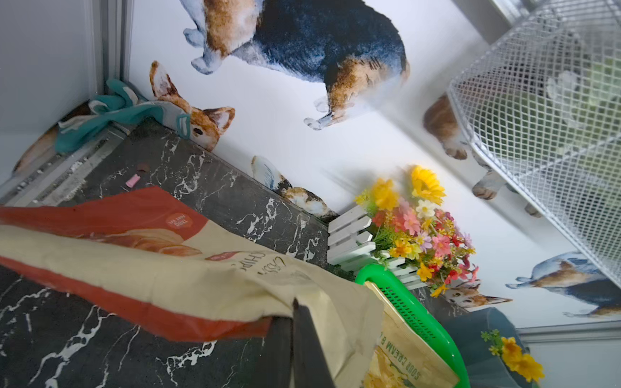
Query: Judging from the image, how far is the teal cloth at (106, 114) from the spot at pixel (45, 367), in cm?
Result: 31.0
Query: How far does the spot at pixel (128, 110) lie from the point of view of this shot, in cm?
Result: 35.9
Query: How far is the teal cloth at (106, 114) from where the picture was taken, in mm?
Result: 348
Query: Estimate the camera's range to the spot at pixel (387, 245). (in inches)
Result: 17.3
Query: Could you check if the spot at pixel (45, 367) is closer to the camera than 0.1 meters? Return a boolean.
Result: False
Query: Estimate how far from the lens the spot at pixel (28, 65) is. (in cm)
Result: 24.0
